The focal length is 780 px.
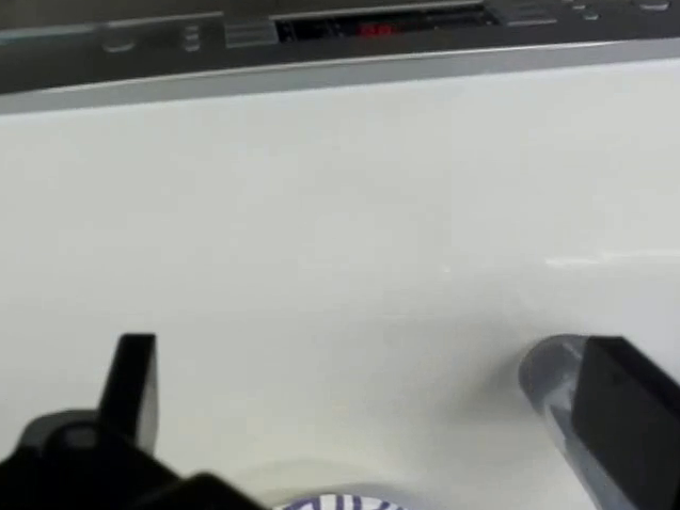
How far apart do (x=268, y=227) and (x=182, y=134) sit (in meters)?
0.064

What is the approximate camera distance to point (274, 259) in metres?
0.403

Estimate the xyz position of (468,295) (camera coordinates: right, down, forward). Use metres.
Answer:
(0.066, 0.022, 0.428)

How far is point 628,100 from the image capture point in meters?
0.394

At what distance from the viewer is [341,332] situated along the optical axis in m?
0.427

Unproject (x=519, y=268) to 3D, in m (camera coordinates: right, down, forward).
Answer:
(0.091, 0.007, 0.425)

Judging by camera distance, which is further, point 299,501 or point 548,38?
point 299,501

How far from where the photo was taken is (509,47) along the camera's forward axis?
1.308ft

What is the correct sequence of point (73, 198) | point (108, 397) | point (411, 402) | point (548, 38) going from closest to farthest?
1. point (108, 397)
2. point (73, 198)
3. point (548, 38)
4. point (411, 402)

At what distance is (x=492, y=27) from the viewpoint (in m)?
0.444

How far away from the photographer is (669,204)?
0.421 m

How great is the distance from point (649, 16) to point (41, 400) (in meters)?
0.390

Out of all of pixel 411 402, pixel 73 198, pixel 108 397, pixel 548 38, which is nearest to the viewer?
pixel 108 397

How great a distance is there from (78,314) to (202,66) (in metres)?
0.144

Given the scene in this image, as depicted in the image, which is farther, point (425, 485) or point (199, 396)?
point (425, 485)

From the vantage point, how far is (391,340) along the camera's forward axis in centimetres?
43.4

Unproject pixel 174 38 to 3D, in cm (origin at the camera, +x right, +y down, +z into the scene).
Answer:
(-9.7, -12.6, 45.4)

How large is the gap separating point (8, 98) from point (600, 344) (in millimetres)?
305

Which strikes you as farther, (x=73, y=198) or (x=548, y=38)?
(x=548, y=38)

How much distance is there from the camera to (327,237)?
402 mm

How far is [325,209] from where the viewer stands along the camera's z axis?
1.297 feet

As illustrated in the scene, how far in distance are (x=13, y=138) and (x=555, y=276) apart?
0.283 meters

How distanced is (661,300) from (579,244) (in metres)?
0.060
